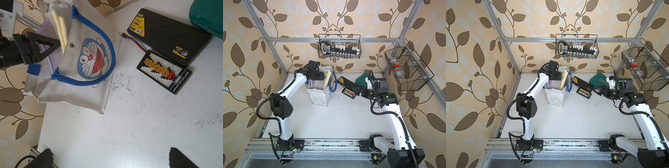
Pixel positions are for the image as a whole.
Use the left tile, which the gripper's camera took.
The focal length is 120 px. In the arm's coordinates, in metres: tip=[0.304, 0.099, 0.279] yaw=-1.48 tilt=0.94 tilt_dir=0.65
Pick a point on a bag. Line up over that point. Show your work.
Bag: at (76, 97)
Where the gripper would land: (170, 136)
Error right in the image: about -0.234 m
Error up in the image: about 0.104 m
Image right, in the arm's axes = (cos(yaw), sin(yaw)) = (cos(-1.48), sin(-1.48)) = (0.091, -0.996)
Image up, in the arm's axes = (-sin(yaw), cos(yaw)) = (0.996, 0.091)
Move = error right * image right + error up * image up = -0.234 * (0.091, -0.996) + 0.104 * (0.996, 0.091) = (0.082, 0.243) m
Goal = tip + move = (0.304, 0.099) + (0.082, 0.243) = (0.386, 0.342) m
Length of the move = sqrt(0.082^2 + 0.243^2) = 0.256 m
Already lined up (within 0.02 m)? 0.256 >= 0.02, so no
